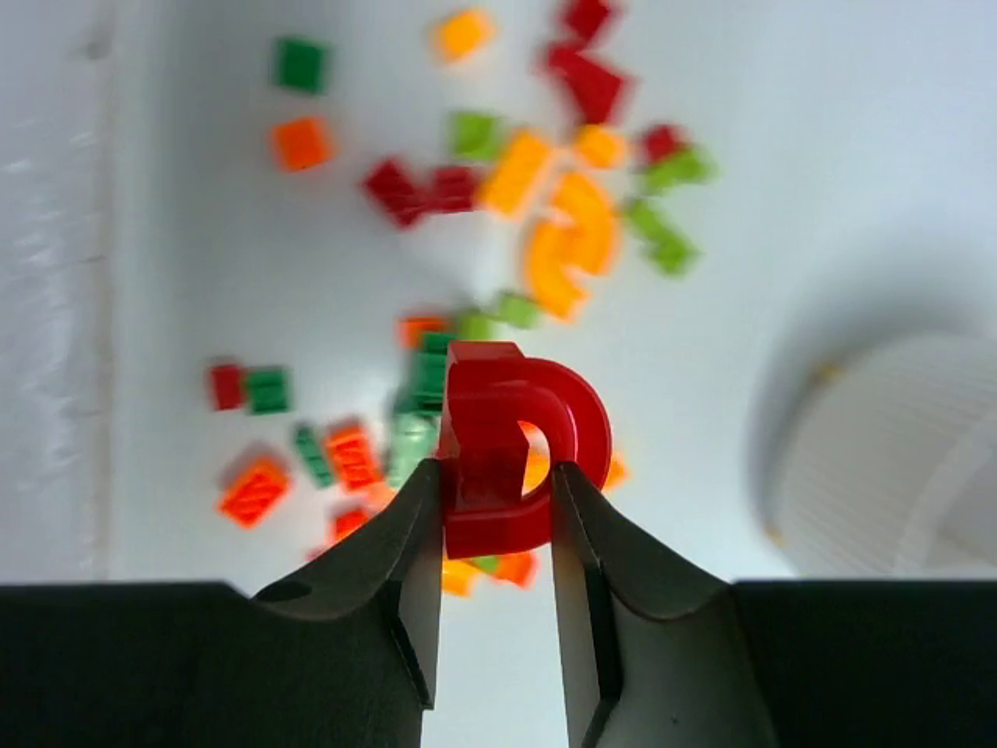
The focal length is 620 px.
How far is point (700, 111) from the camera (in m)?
0.249
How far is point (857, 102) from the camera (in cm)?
26.5
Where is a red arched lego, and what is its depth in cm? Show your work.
Position in the image: (500, 388)
Endpoints: (438, 449), (609, 449)
Size in pixels = 609 - 438 = 171 px
Real size ~ 4.1 cm
Distance from the camera = focal length * real size / size in pixels = 620 * 4.1 / 171 = 14.9 cm
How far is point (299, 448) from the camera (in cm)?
24.1
